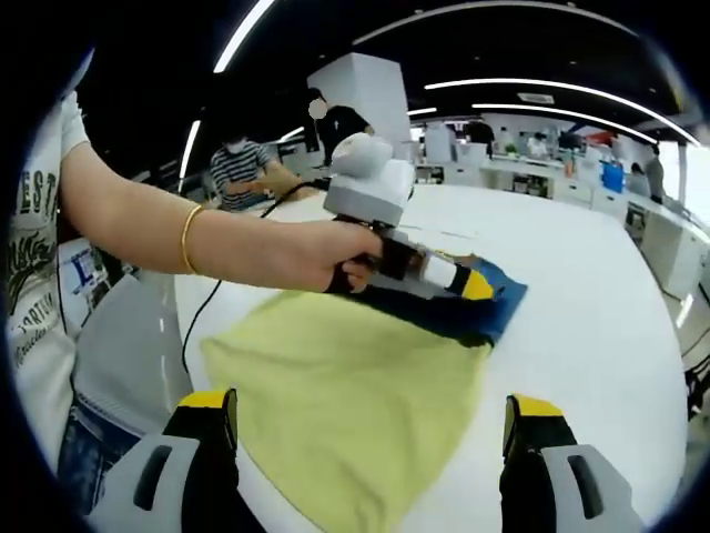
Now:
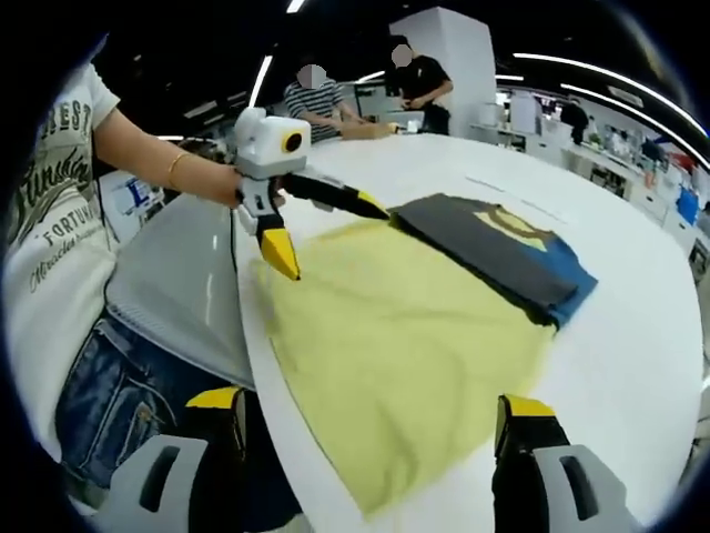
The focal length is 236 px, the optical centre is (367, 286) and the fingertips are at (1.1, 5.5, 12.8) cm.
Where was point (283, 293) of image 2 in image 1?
[230, 371]
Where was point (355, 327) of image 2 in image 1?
[299, 392]
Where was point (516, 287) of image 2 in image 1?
[444, 317]
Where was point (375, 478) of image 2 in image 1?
[350, 521]
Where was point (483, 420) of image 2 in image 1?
[436, 452]
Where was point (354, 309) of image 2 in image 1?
[295, 376]
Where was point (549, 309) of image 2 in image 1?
[481, 329]
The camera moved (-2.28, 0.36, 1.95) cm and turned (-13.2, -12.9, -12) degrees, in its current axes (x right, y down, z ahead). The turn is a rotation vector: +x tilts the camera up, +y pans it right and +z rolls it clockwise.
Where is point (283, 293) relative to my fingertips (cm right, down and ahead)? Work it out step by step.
Match in image 1: (230, 371)
Lens distortion: too large to triangulate
Depth ≈ 29.0 cm
Right of the camera ≈ -10.8 cm
Down from the camera ≈ 0.9 cm
From the fingertips = (right, down, depth) - fingertips = (-10.8, 0.9, 29.0) - (1.1, 5.5, 12.8) = (-11.9, -4.6, 16.2) cm
Would closing now pinch that exact spot? no
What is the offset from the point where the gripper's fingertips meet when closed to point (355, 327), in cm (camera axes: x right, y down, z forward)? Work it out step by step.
Match in image 1: (299, 392)
Lens distortion: too large to triangulate
Depth ≈ 23.6 cm
Right of the camera = (x - centre x) · depth / focal length = (355 - 367) · 23.6 / 236 = -1.2 cm
Down from the camera = (y - centre y) · depth / focal length = (327 - 286) · 23.6 / 236 = 4.1 cm
From the fingertips = (right, down, depth) - fingertips = (-1.2, 4.1, 23.6) - (1.1, 5.5, 12.8) = (-2.3, -1.4, 10.8) cm
Would closing now pinch that exact spot? no
